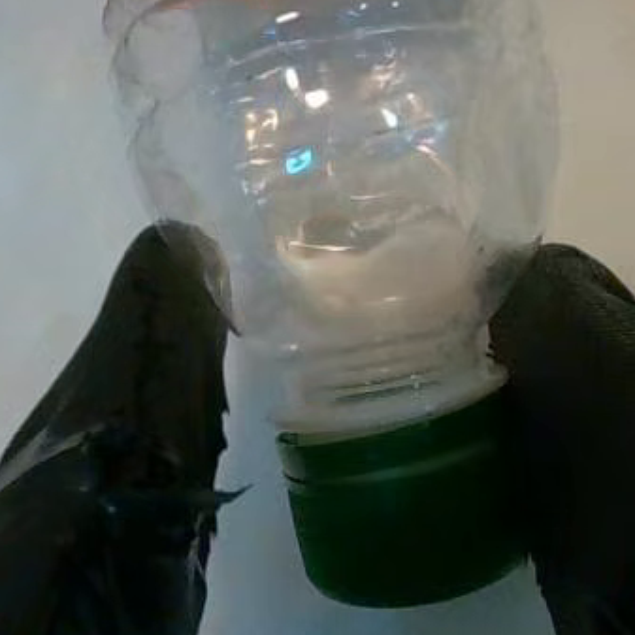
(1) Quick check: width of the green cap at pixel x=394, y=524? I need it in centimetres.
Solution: 2.3 centimetres
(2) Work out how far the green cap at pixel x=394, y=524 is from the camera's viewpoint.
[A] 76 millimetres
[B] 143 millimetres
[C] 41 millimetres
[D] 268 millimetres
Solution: A
